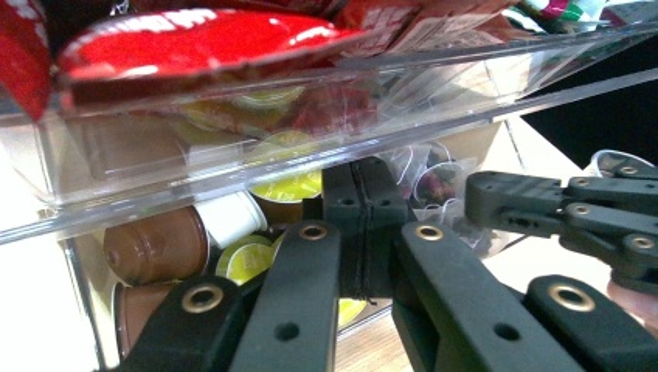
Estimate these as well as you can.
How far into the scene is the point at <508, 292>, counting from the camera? 5.7 cm
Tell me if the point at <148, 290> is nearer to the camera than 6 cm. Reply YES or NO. NO
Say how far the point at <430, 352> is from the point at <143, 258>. 13.9 cm
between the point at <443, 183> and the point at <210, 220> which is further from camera The point at <443, 183>
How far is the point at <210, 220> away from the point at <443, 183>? 16.0 cm
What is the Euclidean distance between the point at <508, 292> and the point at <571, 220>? 10.4 cm
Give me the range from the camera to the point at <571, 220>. 13.5 cm
